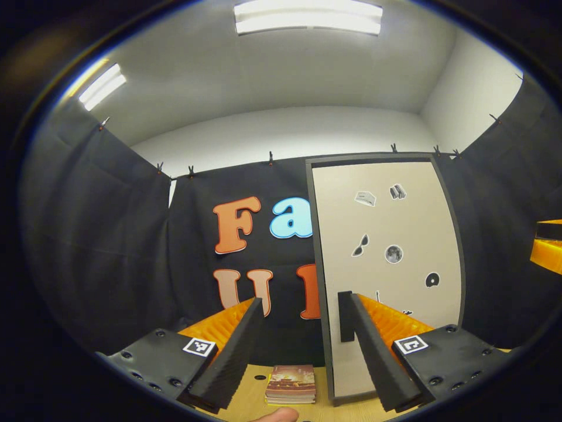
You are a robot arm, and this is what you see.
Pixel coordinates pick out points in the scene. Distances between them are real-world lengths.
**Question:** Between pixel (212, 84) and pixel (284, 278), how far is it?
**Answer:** About 79.7 inches

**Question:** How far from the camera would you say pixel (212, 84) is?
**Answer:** About 54.6 inches

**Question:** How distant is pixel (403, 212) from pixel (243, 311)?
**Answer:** About 15.8 inches

